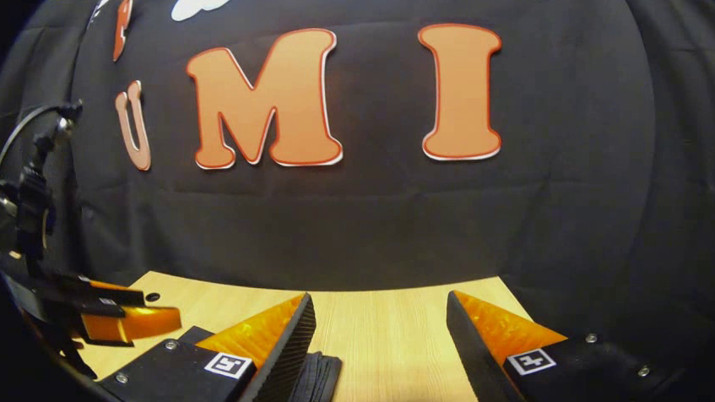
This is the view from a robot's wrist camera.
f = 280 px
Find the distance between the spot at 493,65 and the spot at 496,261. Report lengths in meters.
Roughly 0.536 m.
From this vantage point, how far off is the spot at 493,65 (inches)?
Roughly 16.0 in.
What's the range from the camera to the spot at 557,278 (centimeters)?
Roughly 56.5 cm.
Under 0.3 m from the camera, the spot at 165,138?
No.
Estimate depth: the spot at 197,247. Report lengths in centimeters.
Roughly 67.3 cm.
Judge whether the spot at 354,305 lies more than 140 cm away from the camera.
No.
